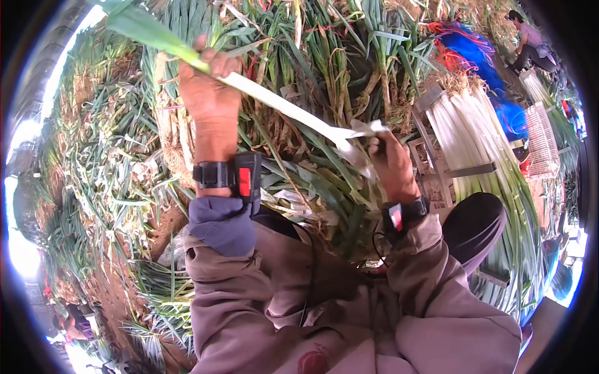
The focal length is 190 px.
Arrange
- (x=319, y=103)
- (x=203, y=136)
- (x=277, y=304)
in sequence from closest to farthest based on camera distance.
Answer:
(x=203, y=136)
(x=277, y=304)
(x=319, y=103)

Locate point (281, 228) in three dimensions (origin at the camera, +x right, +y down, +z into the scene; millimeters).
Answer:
(-36, 87, 390)

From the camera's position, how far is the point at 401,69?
2.560ft

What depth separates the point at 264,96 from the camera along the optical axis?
26.3cm

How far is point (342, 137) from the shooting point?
0.35 metres

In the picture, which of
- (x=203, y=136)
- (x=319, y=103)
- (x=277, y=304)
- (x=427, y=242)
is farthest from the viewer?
(x=319, y=103)

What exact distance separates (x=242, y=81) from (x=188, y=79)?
0.08 metres

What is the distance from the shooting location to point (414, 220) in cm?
29.5

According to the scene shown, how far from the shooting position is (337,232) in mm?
563

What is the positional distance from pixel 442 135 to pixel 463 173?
152mm

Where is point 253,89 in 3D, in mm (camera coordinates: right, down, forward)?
(-66, -142, 250)

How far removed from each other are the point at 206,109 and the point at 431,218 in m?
0.41

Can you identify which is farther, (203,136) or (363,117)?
(363,117)

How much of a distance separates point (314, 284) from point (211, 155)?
0.31 metres

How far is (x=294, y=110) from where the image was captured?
295mm

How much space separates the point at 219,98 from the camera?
0.745ft

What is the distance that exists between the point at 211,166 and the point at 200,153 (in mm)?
27

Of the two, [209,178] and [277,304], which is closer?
[209,178]

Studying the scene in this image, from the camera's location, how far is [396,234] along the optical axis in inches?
12.30

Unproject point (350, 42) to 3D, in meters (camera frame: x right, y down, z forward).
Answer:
(0.301, -0.834, 0.850)

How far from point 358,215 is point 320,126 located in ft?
0.98

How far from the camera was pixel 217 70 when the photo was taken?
0.672 feet

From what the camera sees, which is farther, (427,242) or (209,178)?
(427,242)
